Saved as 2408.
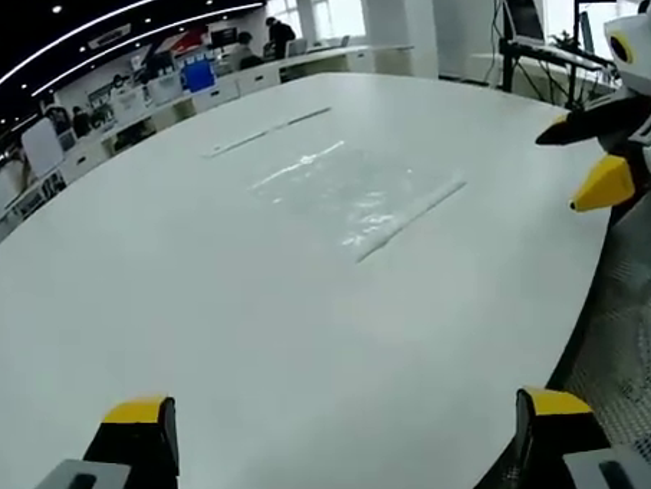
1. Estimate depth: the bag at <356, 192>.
33.4 cm
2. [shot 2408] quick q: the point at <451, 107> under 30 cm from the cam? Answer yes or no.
no
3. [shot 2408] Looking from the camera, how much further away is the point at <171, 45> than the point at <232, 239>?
471.1 cm
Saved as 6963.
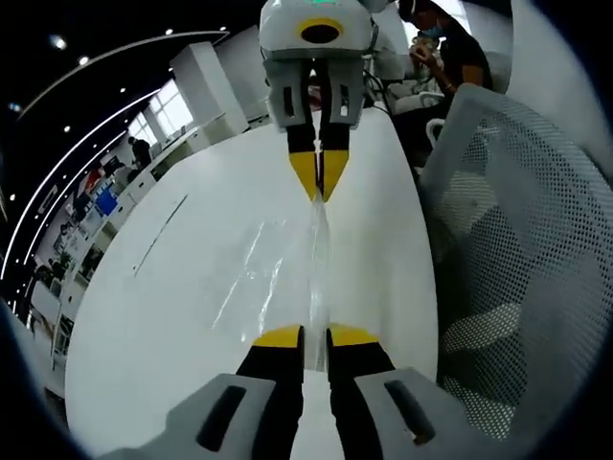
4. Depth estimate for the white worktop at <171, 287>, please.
27.8 cm
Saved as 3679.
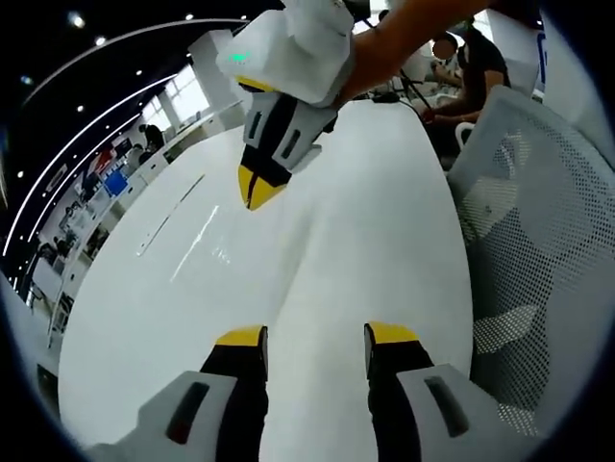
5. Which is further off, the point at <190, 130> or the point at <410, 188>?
the point at <190, 130>
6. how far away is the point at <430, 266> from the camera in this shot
17.6 cm
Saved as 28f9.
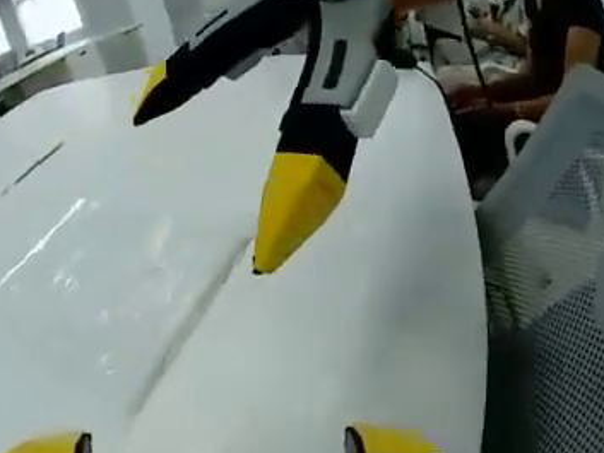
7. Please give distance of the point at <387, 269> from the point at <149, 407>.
18.2 cm
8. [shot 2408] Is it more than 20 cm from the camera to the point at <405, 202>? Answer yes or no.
yes
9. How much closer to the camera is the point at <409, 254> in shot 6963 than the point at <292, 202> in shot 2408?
13.9 cm
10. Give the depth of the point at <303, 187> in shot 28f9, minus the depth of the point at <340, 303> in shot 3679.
-4.4 cm
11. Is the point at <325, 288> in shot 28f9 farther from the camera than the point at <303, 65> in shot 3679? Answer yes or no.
yes
